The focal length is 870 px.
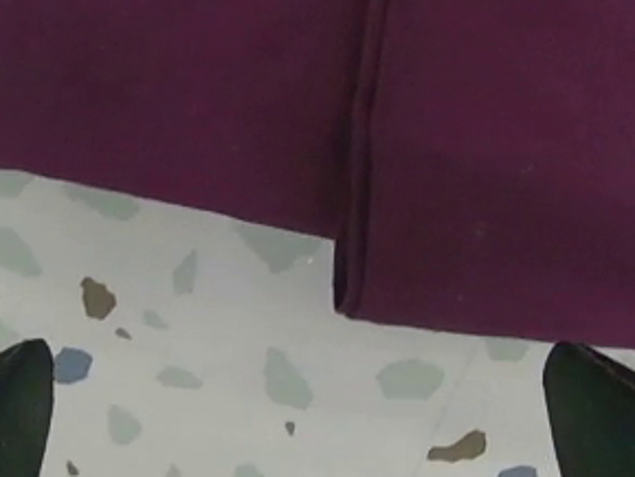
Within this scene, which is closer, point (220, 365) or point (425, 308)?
point (425, 308)

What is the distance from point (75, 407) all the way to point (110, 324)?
0.111ft

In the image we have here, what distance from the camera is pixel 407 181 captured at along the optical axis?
20.1 centimetres

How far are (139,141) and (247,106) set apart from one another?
28mm

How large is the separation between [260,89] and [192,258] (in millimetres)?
64

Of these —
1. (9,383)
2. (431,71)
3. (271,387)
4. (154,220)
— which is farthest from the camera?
(271,387)

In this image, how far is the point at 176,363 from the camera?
0.263 metres

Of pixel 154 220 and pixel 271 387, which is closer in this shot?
pixel 154 220

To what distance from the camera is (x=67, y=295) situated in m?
0.256

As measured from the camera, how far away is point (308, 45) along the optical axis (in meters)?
0.199

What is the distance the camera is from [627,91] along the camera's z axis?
0.195 m

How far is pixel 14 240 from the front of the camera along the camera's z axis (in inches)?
9.84

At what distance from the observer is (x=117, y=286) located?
254mm

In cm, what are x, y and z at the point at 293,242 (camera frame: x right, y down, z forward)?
(-0.7, 0.1, 24.5)

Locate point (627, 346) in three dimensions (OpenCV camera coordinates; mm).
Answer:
(77, 27, 215)

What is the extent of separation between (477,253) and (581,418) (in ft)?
0.259

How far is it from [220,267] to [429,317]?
0.072 m

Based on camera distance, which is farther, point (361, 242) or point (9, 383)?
point (361, 242)

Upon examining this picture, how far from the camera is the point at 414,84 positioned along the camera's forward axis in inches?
7.76

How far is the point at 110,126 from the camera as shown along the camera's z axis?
0.207m

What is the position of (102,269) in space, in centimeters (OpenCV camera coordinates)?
(-6.3, 0.9, 25.2)

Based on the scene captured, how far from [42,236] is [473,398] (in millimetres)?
136

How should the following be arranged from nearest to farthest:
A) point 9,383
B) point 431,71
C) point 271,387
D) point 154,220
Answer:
point 9,383 < point 431,71 < point 154,220 < point 271,387
